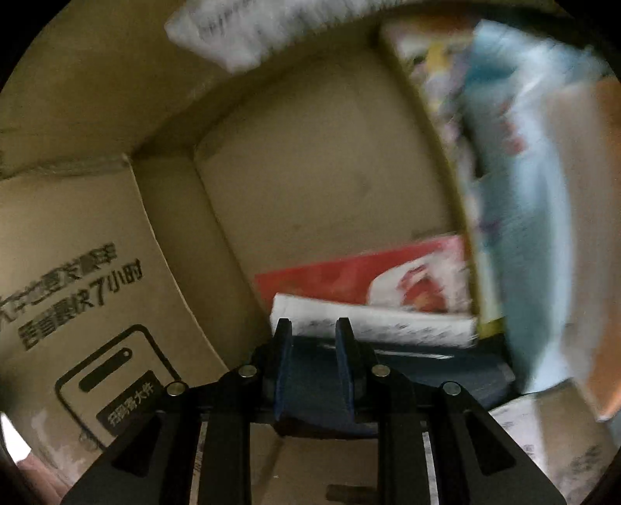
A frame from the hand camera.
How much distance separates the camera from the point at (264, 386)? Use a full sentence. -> From where the picture was taken, the point at (264, 386) is about 2.9 inches away.
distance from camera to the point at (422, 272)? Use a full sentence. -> Along the camera's viewing axis, the point at (422, 272) is 4.6 inches out.
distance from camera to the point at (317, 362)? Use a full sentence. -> The estimated depth of the point at (317, 362) from the camera is 5.5 inches.
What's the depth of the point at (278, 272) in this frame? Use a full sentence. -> The z-distance from the camera to the point at (278, 272) is 5.7 inches.
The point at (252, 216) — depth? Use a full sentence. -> The range from the camera to the point at (252, 216) is 5.4 inches.
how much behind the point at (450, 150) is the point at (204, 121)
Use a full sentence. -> Relative to the point at (450, 150), the point at (204, 121) is further back by 0.8 inches.
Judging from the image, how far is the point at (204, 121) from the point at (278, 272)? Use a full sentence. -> In the real scene, the point at (204, 121) and the point at (278, 272) are separated by 3.9 inches, point to point.
